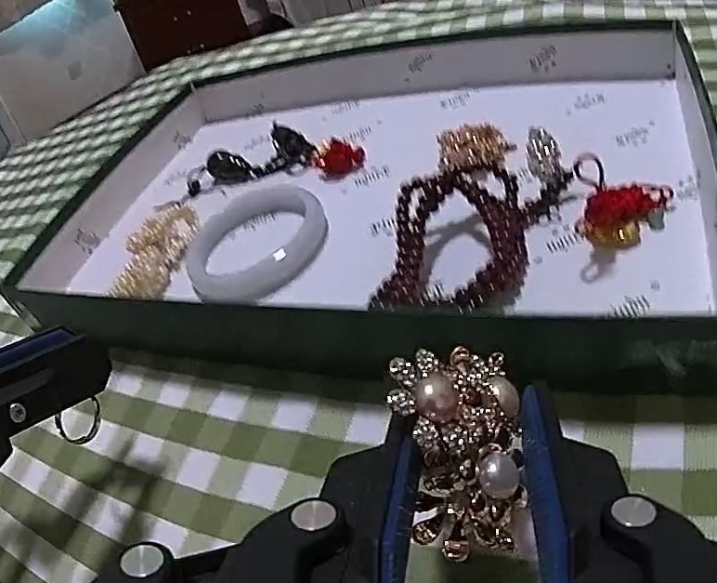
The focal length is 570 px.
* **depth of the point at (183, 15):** 1942 millimeters
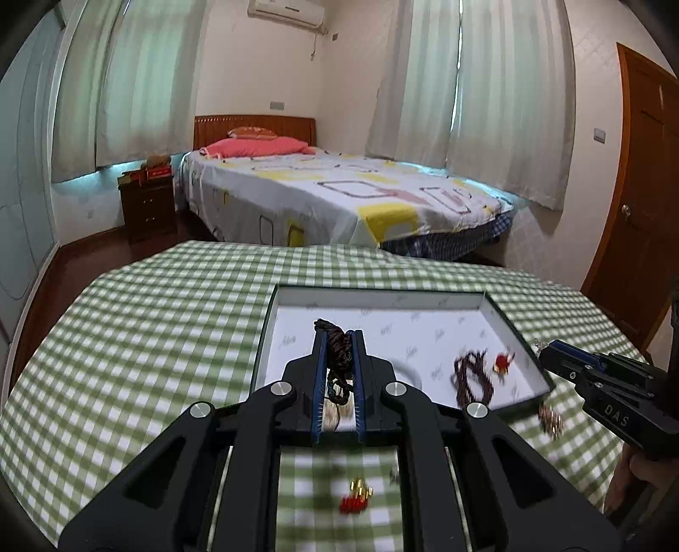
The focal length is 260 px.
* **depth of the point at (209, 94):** 1746 millimeters
